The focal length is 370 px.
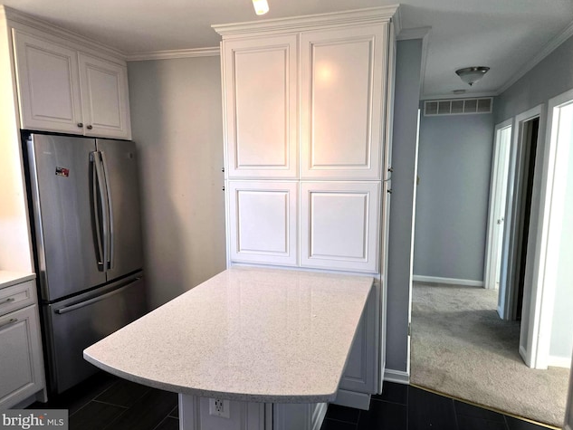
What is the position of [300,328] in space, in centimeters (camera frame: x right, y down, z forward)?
(6, 47, 155)

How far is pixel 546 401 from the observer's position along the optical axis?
2434mm

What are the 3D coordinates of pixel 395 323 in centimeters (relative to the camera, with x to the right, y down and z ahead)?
(76, 76, 261)

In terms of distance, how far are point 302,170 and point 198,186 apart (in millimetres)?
1070

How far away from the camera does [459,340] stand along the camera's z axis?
328cm

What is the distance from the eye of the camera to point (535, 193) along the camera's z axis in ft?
9.29

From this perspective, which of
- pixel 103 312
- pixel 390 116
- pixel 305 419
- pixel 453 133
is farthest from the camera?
pixel 453 133

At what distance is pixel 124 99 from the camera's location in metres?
2.96

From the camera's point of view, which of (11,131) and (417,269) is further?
(417,269)

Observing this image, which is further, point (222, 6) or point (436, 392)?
point (436, 392)

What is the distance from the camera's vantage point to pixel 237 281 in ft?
7.11

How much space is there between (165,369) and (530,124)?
367cm

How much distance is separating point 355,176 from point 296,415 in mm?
1280

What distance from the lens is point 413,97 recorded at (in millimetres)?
2379

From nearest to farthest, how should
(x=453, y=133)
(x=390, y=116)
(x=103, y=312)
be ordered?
(x=390, y=116), (x=103, y=312), (x=453, y=133)

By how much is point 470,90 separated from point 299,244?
125 inches

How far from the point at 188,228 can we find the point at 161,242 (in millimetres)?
278

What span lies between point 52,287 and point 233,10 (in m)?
2.01

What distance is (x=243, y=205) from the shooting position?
7.95 ft

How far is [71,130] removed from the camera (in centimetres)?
251

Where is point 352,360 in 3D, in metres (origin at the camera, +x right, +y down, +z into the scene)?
(0.42, 0.92, 2.36)

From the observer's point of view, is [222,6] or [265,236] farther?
[265,236]

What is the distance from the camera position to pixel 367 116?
2.12m
